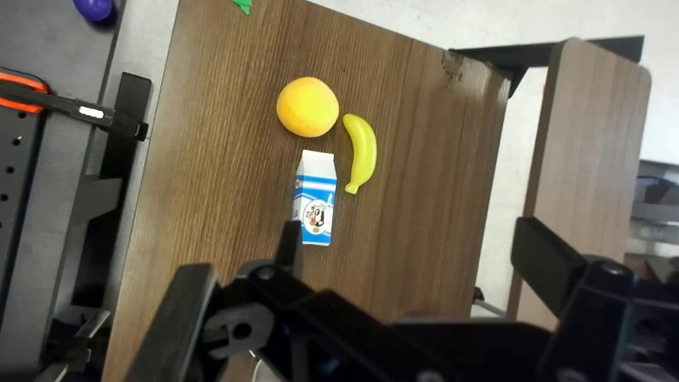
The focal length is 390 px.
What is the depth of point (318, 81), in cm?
43.1
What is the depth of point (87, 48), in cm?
38.0
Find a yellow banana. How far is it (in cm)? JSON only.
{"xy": [359, 130], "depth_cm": 47.2}
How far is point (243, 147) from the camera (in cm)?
44.8
